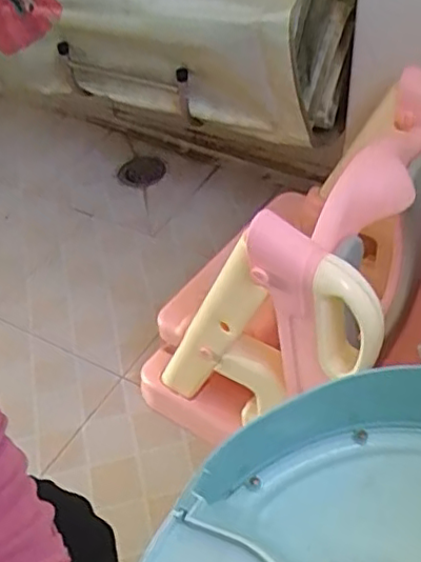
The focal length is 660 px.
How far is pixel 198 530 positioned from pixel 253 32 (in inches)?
23.21

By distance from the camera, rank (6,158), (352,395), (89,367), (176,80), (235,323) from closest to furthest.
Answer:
(352,395)
(235,323)
(176,80)
(89,367)
(6,158)

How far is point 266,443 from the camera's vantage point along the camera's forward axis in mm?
582

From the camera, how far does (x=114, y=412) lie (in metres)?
0.998

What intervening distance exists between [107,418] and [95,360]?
11.5 cm

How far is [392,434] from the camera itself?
600 mm

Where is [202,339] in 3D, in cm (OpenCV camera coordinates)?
(-1.0, 7.1, 80.4)

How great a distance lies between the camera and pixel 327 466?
0.614 meters

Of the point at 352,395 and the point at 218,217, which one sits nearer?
the point at 352,395

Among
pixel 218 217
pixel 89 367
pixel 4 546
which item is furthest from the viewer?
pixel 218 217

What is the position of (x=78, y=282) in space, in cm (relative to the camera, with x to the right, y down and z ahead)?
(-24.4, 0.3, 121.9)

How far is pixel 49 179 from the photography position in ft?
4.764

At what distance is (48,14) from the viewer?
0.977m

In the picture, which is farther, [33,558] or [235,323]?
[235,323]

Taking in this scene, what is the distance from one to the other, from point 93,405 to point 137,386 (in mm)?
76

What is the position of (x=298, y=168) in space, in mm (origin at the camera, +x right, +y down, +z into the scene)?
(177, -226, 1338)

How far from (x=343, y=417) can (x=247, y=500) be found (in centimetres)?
11.3

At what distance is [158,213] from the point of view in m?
1.336

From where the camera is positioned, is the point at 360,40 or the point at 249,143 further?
the point at 249,143

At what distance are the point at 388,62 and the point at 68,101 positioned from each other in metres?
0.863

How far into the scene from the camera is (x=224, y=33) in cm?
83.6

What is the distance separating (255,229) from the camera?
2.063ft

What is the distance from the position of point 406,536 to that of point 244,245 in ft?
0.994
